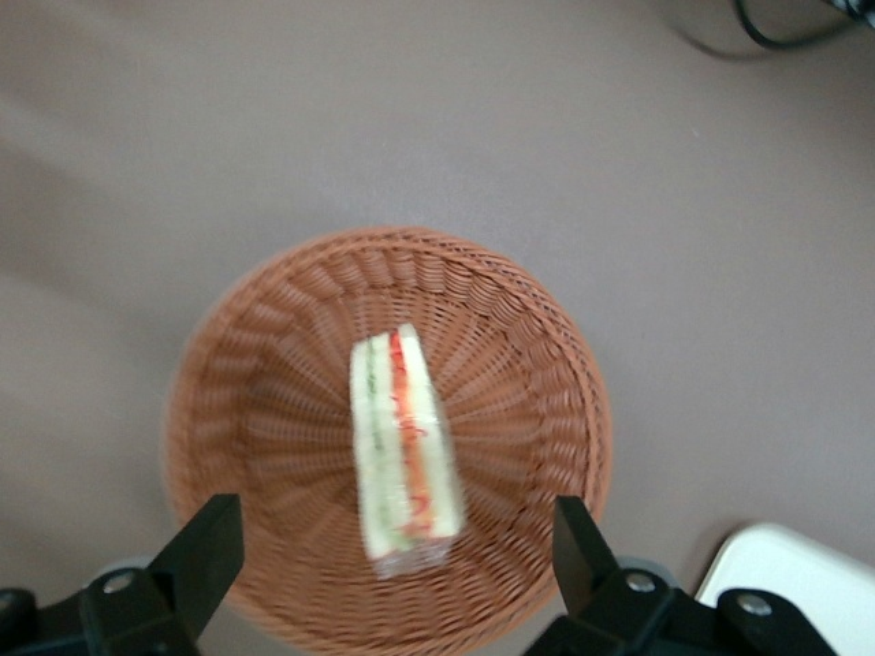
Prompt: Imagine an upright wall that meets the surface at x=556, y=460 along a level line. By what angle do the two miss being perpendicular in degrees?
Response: 53°

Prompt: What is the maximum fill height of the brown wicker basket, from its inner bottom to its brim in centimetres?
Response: 5 cm

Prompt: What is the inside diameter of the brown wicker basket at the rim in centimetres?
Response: 27 cm

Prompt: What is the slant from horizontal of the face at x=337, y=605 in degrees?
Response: 42°

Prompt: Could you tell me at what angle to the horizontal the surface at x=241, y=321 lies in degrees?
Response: 56°

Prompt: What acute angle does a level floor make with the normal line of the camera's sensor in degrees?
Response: 87°

